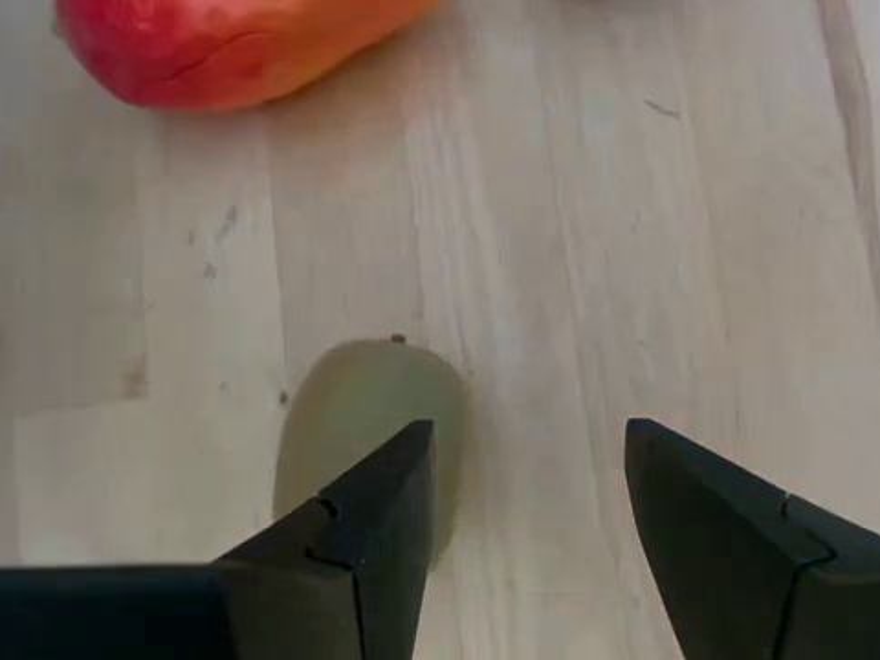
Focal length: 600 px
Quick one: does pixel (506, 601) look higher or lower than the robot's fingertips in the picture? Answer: Pixel (506, 601) is lower in the picture.
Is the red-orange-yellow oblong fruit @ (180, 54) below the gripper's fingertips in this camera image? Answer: No.
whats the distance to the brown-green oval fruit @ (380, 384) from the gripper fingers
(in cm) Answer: The straight-line distance between the gripper tips and the brown-green oval fruit @ (380, 384) is 5.8 cm.
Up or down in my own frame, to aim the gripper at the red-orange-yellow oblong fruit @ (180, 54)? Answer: In the end effector's frame, the vertical direction toward the red-orange-yellow oblong fruit @ (180, 54) is up.
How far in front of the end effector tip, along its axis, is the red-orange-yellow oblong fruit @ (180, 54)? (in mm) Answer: Along the gripper's pointing direction, the red-orange-yellow oblong fruit @ (180, 54) lies ahead of the fingertips by 77 mm.
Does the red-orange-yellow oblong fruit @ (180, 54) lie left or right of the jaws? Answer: Relative to the gripper, the red-orange-yellow oblong fruit @ (180, 54) is on the left.
